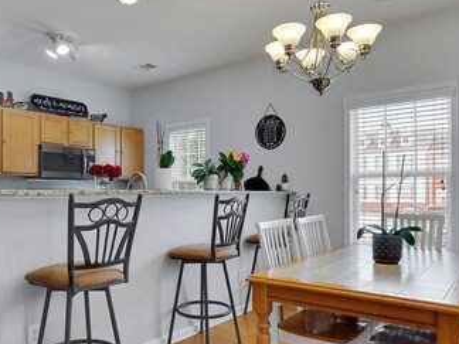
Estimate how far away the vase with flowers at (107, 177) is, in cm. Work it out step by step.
Edge pixels: (88, 172), (122, 172)
Physical size: about 21.8 cm
Apparent size = 122 - 88 = 34 px
Focal length: about 420 px
Distance = focal length * physical size / apparent size = 420 * 21.8 / 34 = 269.3 cm
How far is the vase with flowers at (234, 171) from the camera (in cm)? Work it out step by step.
Edge pixels: (233, 150), (233, 189)
Physical size: about 34.4 cm
Apparent size = 189 - 150 = 39 px
Distance = focal length * physical size / apparent size = 420 * 34.4 / 39 = 370.5 cm
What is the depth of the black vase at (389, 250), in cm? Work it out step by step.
Edge pixels: (372, 246), (403, 246)
Physical size: about 17.2 cm
Apparent size = 403 - 372 = 31 px
Distance = focal length * physical size / apparent size = 420 * 17.2 / 31 = 233.0 cm
